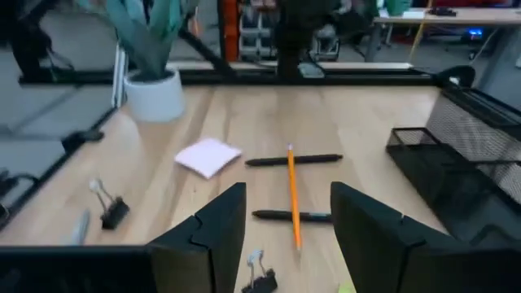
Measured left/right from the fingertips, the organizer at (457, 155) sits 24.3 centimetres right.
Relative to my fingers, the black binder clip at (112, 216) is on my left.
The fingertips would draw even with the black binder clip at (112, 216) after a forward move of 15.0 centimetres.
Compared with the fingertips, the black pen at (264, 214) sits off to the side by 0.7 centimetres left.
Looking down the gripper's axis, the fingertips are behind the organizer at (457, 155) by 22.0 centimetres.
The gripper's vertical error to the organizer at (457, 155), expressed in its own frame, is 7.2 centimetres down.
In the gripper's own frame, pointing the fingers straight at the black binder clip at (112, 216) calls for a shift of 17.6 centimetres left and 11.7 centimetres down.
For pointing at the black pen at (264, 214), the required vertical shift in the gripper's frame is down.
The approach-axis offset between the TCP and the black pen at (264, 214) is 15.7 centimetres.
